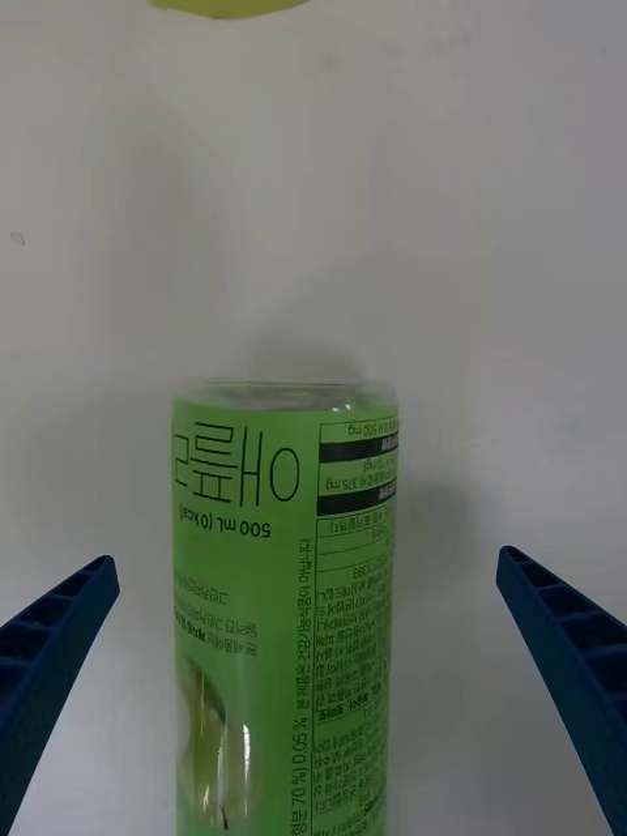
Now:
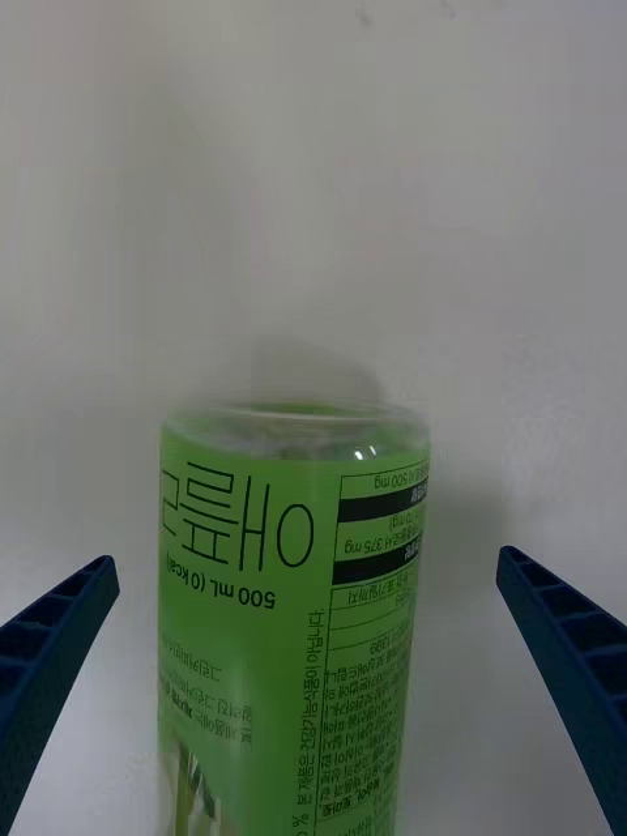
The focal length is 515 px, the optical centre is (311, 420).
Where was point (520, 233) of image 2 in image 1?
[472, 232]
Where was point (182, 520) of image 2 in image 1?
[192, 471]
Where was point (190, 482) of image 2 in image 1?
[197, 438]
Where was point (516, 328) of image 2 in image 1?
[473, 313]
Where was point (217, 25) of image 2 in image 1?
[208, 73]
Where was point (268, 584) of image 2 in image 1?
[264, 517]
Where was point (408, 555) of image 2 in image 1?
[381, 496]
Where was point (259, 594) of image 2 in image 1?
[257, 526]
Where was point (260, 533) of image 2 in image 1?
[256, 474]
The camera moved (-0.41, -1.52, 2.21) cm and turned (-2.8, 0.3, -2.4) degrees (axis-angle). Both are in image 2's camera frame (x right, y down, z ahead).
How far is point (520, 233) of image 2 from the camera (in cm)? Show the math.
In image 1: (472, 232)
Lens distortion: small
With the camera's turn undone = (472, 232) rotated by (2.8, -0.3, 2.4) degrees = (480, 210)
Shift in x = 480 - 520 = -40 px
Pixels from centre = 480 - 311 = 169 px
Depth = (focal length × move right - pixels from centre × move ahead) / shift = (515 × (-0.41) - 169 × 2.21) / (-40) = (-211.15 - 373.49) / (-40) = -584.64 / (-40) = 14.6 cm
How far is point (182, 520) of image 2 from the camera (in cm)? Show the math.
In image 1: (192, 471)
Lens distortion: small
With the camera's turn undone = (192, 471) rotated by (2.8, -0.3, 2.4) degrees = (188, 441)
Shift in y = 441 - 520 = -79 px
Pixels from centre = 441 - 420 = 21 px
Depth = (focal length × move down - pixels from centre × move ahead) / shift = (515 × (-1.52) - 21 × 2.21) / (-79) = (-782.8 - 46.41) / (-79) = -829.21 / (-79) = 10.5 cm
